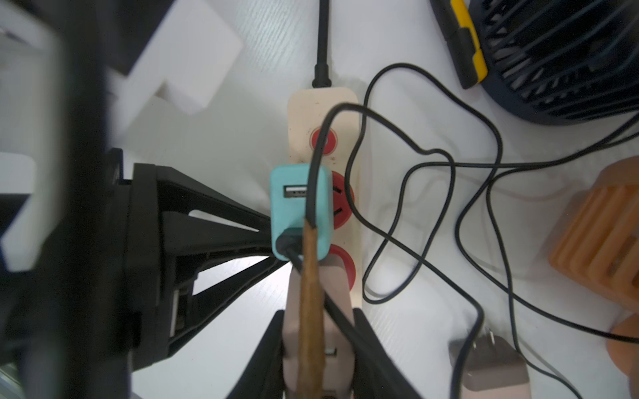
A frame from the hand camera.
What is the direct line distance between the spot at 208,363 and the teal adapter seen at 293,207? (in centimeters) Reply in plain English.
Straight-line distance, the spot at 208,363 to the teal adapter seen at 293,207: 18.2 cm.

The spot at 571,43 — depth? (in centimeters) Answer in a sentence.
In camera coordinates, the spot at 571,43 has a depth of 10.8 cm.

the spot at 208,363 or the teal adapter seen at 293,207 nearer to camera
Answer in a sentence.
When the spot at 208,363 and the teal adapter seen at 293,207 are compared by distance to the camera, the closer is the teal adapter seen at 293,207.

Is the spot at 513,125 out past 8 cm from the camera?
Yes.

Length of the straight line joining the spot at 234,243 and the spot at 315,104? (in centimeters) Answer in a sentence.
The estimated distance from the spot at 315,104 to the spot at 234,243 is 9.1 cm.

